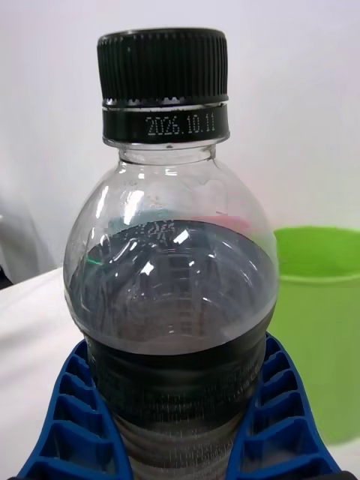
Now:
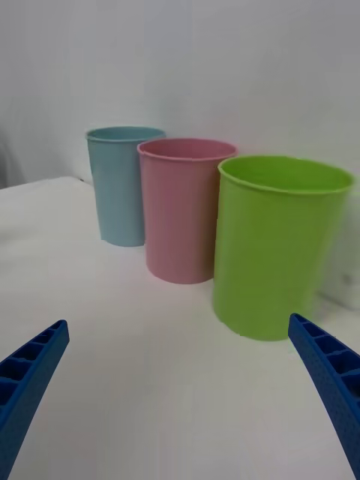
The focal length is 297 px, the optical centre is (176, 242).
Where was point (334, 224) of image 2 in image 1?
out of view
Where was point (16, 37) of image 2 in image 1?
[37, 141]
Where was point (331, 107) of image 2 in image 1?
[343, 174]
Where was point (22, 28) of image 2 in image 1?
[43, 134]
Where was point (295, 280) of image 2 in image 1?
[343, 373]
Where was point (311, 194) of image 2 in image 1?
[342, 281]
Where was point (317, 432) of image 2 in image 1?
out of view
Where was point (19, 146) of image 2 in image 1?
[46, 232]
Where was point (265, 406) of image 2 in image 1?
out of view
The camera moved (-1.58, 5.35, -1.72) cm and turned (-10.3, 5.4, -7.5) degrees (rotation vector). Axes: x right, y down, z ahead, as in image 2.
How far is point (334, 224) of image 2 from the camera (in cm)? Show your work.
Match in image 1: out of view, so can't triangulate
Estimated depth ≈ 34.0 cm
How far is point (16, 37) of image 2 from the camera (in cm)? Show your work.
Match in image 1: (37, 141)
Lens distortion: too large to triangulate
Estimated depth ≈ 100.5 cm
